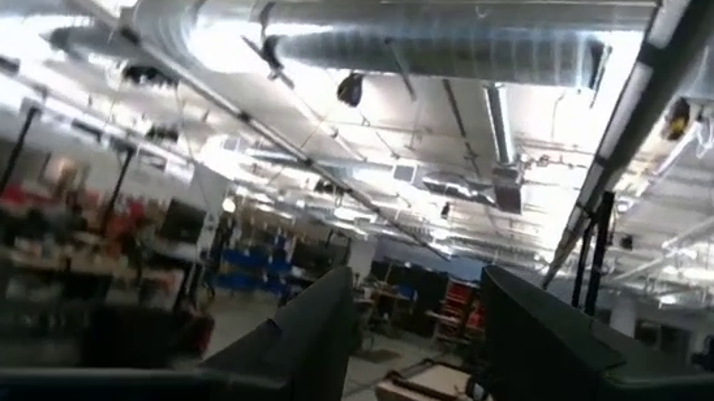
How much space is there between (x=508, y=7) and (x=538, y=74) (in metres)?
0.45

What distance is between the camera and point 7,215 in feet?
10.89

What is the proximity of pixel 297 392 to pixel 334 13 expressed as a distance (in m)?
3.11

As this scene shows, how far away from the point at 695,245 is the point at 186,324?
5.69 metres

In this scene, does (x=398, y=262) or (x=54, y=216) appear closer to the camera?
(x=54, y=216)

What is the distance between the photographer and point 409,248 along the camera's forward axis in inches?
224.33

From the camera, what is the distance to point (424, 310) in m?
5.43

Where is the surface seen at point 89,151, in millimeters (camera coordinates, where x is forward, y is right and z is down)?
(4078, -2489, -452)

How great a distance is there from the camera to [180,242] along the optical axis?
4453 mm

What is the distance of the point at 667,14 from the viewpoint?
1.38m

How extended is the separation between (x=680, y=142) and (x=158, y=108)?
5.11 metres

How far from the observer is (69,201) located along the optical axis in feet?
12.21

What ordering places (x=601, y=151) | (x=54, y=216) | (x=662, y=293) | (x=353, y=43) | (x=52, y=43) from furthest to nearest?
1. (x=662, y=293)
2. (x=52, y=43)
3. (x=54, y=216)
4. (x=353, y=43)
5. (x=601, y=151)

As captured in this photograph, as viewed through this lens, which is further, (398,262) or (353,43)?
(398,262)

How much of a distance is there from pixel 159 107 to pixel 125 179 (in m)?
1.01

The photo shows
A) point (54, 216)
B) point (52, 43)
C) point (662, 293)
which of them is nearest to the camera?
point (54, 216)

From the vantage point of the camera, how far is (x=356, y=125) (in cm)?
484.9

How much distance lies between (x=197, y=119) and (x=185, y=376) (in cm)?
547.5

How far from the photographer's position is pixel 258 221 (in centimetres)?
554.1

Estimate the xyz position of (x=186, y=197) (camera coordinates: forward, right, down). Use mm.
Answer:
(4744, -1858, -32)

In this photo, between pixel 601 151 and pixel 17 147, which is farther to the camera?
pixel 17 147

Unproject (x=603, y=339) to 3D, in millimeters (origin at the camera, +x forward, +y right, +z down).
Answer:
(65, 40, 23)

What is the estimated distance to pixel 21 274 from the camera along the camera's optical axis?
3.21 m
